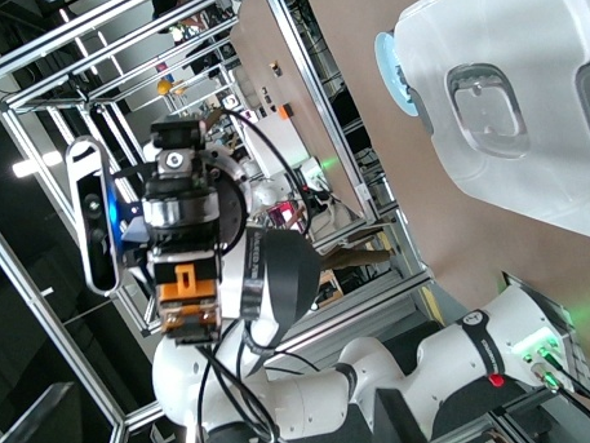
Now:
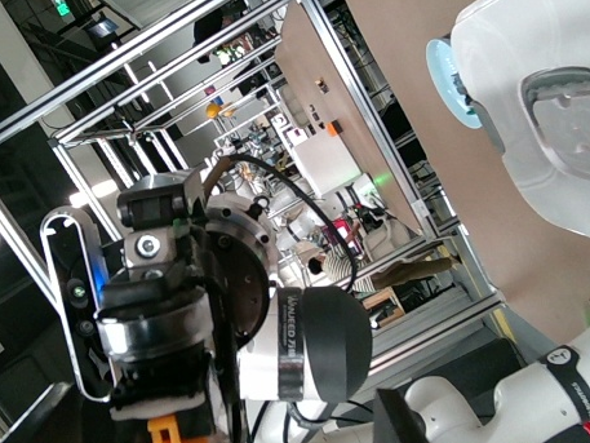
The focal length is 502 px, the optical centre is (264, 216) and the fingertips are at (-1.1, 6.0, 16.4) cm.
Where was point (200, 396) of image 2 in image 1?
[211, 252]
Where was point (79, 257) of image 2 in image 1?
[96, 178]
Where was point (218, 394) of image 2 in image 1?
[218, 262]
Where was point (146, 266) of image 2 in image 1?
[173, 173]
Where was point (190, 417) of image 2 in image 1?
[202, 266]
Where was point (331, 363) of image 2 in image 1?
[285, 289]
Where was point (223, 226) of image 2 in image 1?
[214, 163]
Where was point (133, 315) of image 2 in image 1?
[170, 198]
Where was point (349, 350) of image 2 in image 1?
[300, 282]
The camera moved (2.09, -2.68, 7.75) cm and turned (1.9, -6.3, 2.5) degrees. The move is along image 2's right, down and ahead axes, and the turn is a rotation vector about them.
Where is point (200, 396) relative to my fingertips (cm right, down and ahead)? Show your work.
Same point in image 1: (211, 252)
Lens distortion: small
Corrected for the turn = (211, 252) rotated by (-1.9, 6.3, -2.5) degrees = (268, 270)
Disparity in y = 270 - 396 = -126 px
Pixels from centre = 270 - 216 = 54 px
Depth = (focal length · move down - pixels from centre · move ahead) / disparity = (502 · (-2.68) - 54 · 7.75) / (-126) = (-1345.36 - 418.5) / (-126) = -1763.86 / (-126) = 14.0 cm
Right of the camera = (x - centre x) · depth / focal length = (200 - 264) · 14.0 / 502 = -1.8 cm
Down from the camera = (y - centre y) · depth / focal length = (396 - 216) · 14.0 / 502 = 5.0 cm
Offset = (right, down, depth) - fingertips = (-1.8, 5.0, 14.0) - (-1.1, 6.0, 16.4) = (-0.7, -1.0, -2.4) cm
Between the fingers? maybe
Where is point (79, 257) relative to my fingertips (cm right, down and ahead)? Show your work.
Same point in image 1: (96, 178)
Lens distortion: small
Corrected for the turn = (96, 178) rotated by (-1.9, 6.3, -2.5) degrees = (155, 202)
Disparity in x = 155 - 79 = 76 px
Pixels from centre = 155 - 264 = -109 px
Depth = (focal length · move right - pixels from centre · move ahead) / disparity = (502 · 2.09 - (-109) · 7.75) / 76 = (1049.18 - (-844.75)) / 76 = 1893.93 / 76 = 24.9 cm
Right of the camera = (x - centre x) · depth / focal length = (79 - 264) · 24.9 / 502 = -9.2 cm
Down from the camera = (y - centre y) · depth / focal length = (257 - 216) · 24.9 / 502 = 2.0 cm
Offset = (right, down, depth) - fingertips = (-9.2, 2.0, 24.9) - (-1.1, 6.0, 16.4) = (-8.1, -4.0, 8.5) cm
Between the fingers? no
